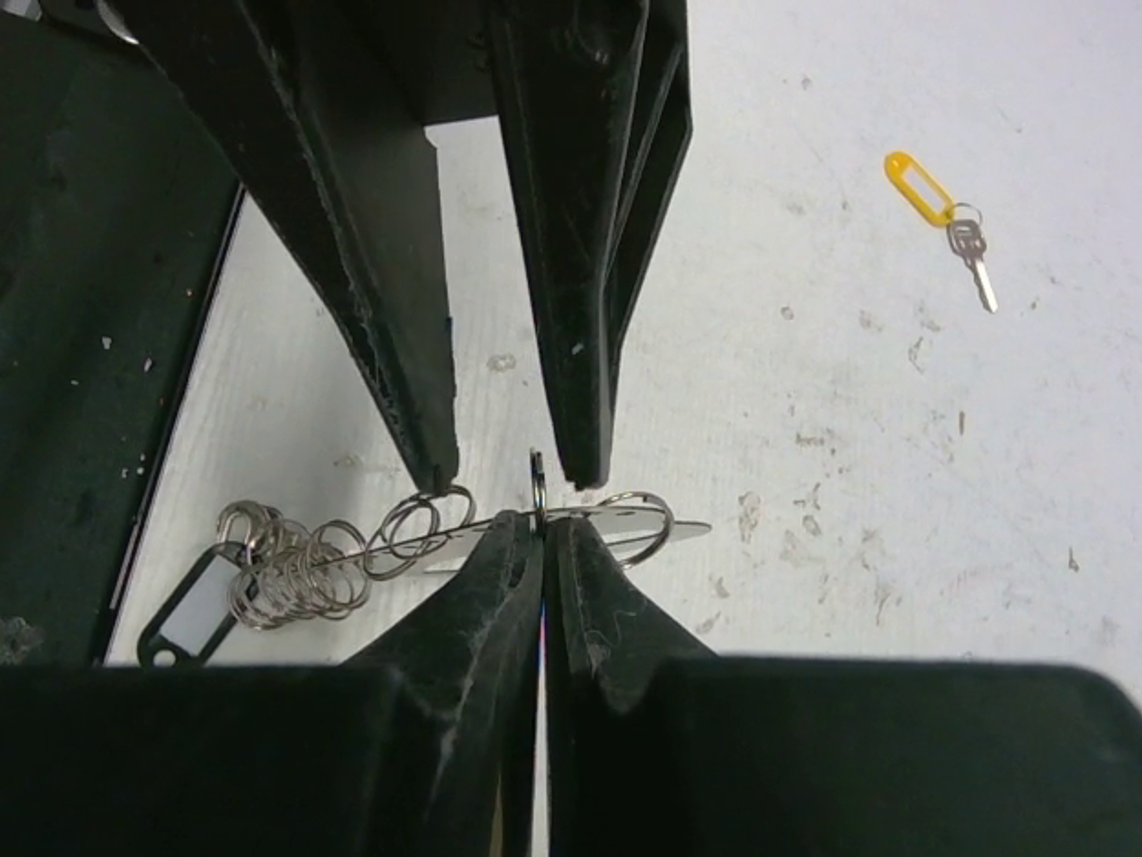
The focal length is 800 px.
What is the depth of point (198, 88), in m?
0.107
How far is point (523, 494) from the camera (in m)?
0.307
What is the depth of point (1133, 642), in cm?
40.1
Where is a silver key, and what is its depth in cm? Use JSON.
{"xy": [969, 245], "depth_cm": 42.9}
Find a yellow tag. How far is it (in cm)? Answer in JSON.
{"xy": [909, 178], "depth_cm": 42.6}
